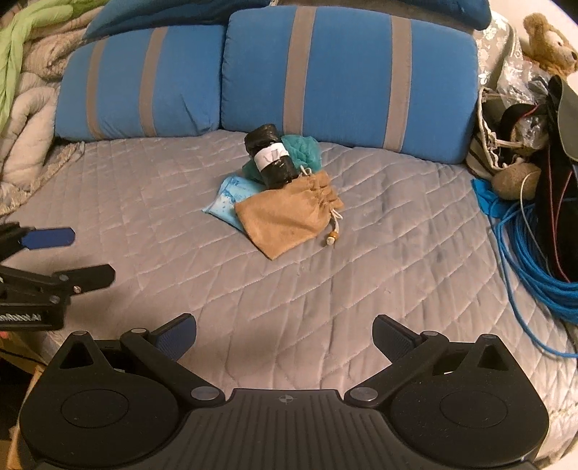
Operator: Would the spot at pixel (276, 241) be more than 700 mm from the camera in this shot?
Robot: no
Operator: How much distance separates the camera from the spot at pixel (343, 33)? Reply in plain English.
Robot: The photo places the spot at pixel (343, 33) at a depth of 401 mm.
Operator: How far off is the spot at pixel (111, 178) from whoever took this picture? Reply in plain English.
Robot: The photo places the spot at pixel (111, 178) at a depth of 471 mm.
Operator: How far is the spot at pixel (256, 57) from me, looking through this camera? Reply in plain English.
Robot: The estimated depth of the spot at pixel (256, 57) from the camera is 463 mm.
